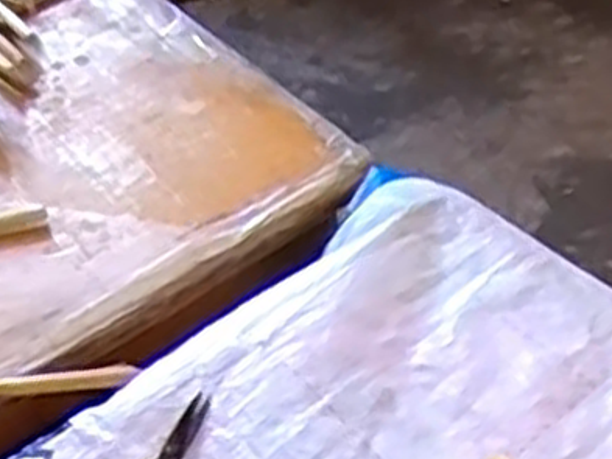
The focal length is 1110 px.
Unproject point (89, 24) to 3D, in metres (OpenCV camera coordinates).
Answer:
(-0.156, -0.148, 0.822)

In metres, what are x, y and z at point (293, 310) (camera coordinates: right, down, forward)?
(-0.006, 0.040, 0.552)

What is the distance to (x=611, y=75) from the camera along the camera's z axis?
111.7cm

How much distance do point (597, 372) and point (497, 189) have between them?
1.651ft

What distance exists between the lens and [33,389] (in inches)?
23.88

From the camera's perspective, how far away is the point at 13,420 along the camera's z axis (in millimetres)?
603

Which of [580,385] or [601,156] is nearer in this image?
[580,385]

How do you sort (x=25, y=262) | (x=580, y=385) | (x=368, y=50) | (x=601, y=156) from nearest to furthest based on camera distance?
(x=580, y=385), (x=25, y=262), (x=601, y=156), (x=368, y=50)

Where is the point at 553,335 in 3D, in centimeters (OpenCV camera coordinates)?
(12.2, 5.2, 54.2)

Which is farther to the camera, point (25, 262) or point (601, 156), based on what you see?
point (601, 156)

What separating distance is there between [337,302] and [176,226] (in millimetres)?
167

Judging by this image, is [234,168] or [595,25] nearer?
[234,168]

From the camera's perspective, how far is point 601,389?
0.520 meters

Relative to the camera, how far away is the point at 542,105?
108.3cm

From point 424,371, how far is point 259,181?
0.214 metres

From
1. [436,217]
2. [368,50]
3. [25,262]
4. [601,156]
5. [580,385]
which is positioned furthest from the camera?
[368,50]

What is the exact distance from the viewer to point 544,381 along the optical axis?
524mm

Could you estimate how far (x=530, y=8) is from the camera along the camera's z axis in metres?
1.187

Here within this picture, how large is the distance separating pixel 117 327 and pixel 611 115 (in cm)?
61.5

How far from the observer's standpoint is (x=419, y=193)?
610mm

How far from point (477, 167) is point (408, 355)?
0.515 metres

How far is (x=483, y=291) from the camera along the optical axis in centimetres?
56.3

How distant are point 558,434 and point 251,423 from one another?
142 millimetres
